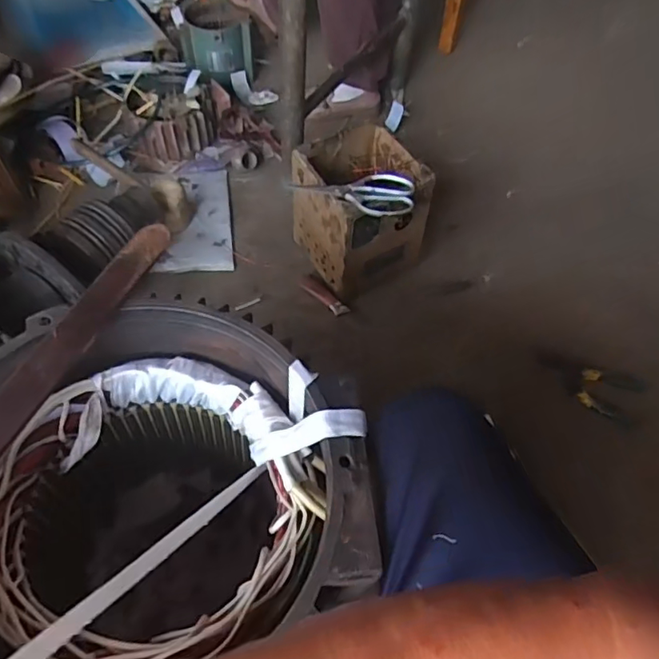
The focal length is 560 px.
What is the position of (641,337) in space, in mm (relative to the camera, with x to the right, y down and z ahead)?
(659, 18, 1181)

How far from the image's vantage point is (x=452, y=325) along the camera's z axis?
42.37 inches

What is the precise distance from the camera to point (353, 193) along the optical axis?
0.90 m

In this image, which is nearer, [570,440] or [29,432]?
[29,432]

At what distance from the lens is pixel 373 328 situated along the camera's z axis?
107.3cm

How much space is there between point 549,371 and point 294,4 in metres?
0.77

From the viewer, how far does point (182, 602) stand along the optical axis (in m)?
0.78

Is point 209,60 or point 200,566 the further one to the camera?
point 209,60

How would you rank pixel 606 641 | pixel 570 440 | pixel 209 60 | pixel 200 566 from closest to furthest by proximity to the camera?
pixel 606 641 < pixel 200 566 < pixel 570 440 < pixel 209 60

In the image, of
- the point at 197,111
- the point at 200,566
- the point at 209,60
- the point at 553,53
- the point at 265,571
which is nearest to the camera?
the point at 265,571

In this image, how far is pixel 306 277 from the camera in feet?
3.68

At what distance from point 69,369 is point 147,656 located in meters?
0.24

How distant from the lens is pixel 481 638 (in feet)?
0.72

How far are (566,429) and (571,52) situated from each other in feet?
4.21

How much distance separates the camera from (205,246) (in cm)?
114.7

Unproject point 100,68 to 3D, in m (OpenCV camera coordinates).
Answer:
(-0.542, -0.618, 1.321)

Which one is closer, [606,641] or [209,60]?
[606,641]

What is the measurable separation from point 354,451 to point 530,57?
162.8 cm

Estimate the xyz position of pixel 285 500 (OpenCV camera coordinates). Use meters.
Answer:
(-0.041, 0.159, 0.519)

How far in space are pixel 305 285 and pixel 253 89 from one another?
63.7 centimetres

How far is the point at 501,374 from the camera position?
104.4 cm

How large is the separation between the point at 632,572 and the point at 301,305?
73.7 centimetres

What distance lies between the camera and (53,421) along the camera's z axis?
1.776ft
